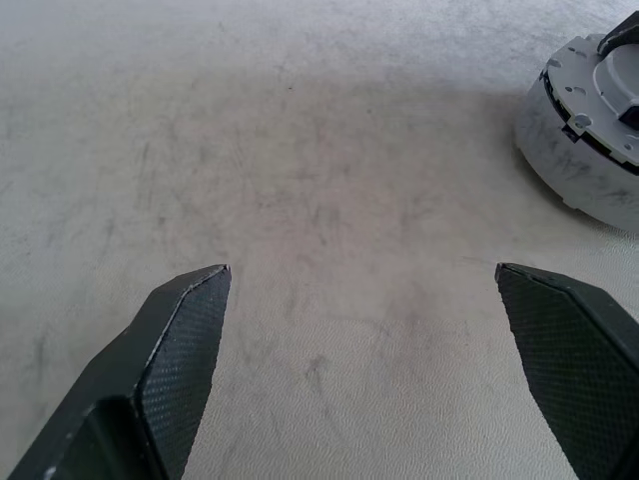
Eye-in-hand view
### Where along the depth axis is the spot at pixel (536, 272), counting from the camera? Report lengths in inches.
3.5in

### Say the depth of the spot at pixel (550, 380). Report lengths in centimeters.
7.8cm

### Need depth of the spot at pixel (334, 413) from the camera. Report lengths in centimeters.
10.1cm

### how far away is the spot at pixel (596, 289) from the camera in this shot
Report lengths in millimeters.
74mm

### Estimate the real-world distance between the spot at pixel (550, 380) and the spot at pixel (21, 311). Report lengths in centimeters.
13.0cm

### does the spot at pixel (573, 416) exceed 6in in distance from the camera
no

